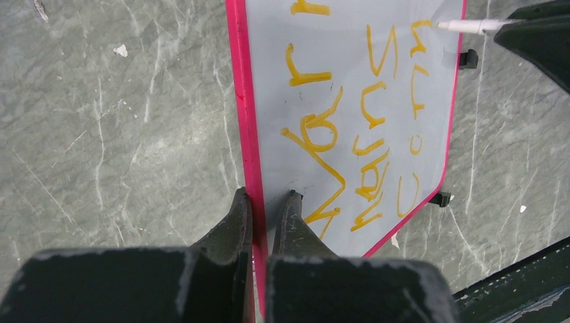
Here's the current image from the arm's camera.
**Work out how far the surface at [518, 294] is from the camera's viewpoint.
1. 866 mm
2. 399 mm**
2. 399 mm

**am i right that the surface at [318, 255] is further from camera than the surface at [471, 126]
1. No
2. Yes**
1. No

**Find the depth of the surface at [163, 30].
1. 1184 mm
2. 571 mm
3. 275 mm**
3. 275 mm

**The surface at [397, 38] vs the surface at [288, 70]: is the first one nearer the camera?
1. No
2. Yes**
1. No

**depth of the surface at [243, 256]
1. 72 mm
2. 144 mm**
1. 72 mm

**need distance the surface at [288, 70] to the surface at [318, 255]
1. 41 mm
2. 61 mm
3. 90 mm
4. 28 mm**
3. 90 mm

